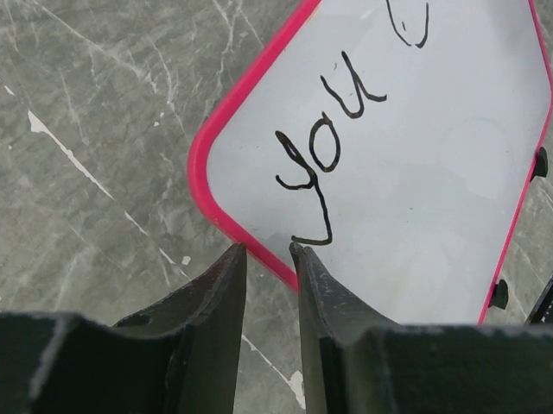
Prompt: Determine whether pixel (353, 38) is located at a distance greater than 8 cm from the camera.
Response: Yes

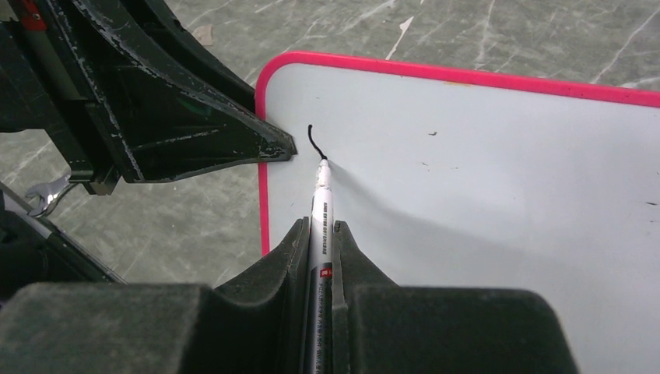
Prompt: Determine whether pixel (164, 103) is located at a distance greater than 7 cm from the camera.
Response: Yes

